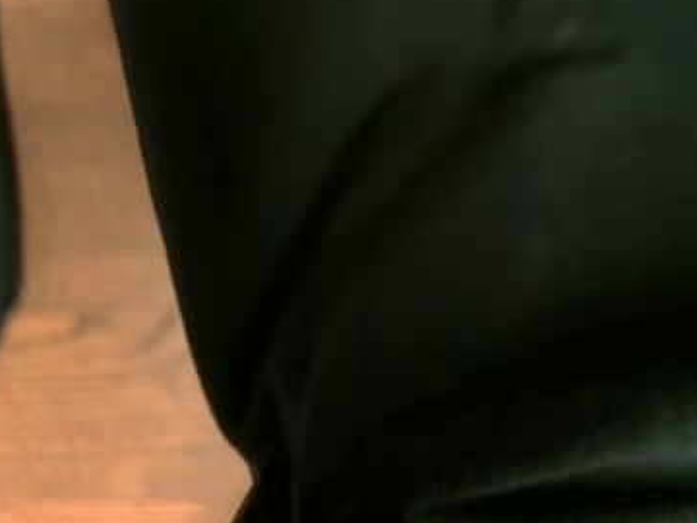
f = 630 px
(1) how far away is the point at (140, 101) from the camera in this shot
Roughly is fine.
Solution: The camera is separated from the point at (140, 101) by 22 cm.
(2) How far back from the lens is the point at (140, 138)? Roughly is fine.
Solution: The distance between the camera and the point at (140, 138) comes out to 23 cm.
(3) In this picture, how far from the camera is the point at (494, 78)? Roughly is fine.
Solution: The point at (494, 78) is at a depth of 21 cm.
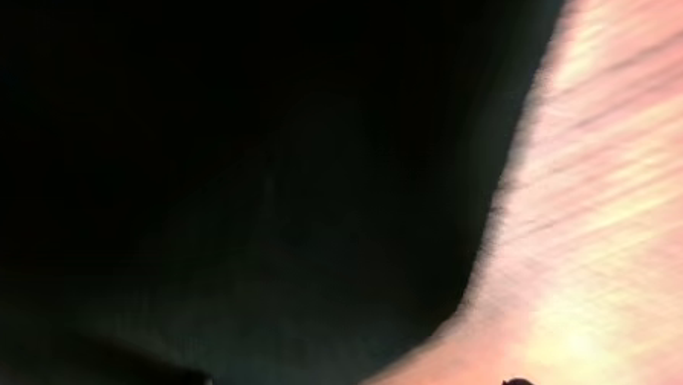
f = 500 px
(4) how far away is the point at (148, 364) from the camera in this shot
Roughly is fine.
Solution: The camera is separated from the point at (148, 364) by 10 cm.
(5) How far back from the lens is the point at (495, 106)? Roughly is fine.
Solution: The distance between the camera and the point at (495, 106) comes out to 7 cm.
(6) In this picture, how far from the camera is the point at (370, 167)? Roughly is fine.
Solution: The point at (370, 167) is at a depth of 7 cm.
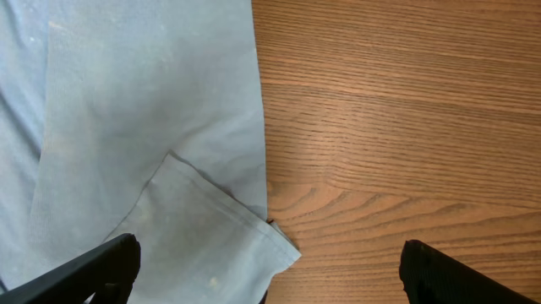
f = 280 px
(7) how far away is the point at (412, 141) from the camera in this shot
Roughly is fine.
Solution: The camera is separated from the point at (412, 141) by 25 cm.
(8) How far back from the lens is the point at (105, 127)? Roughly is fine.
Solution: The distance between the camera and the point at (105, 127) comes out to 23 cm.
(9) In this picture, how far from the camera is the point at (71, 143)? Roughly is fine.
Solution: The point at (71, 143) is at a depth of 22 cm.
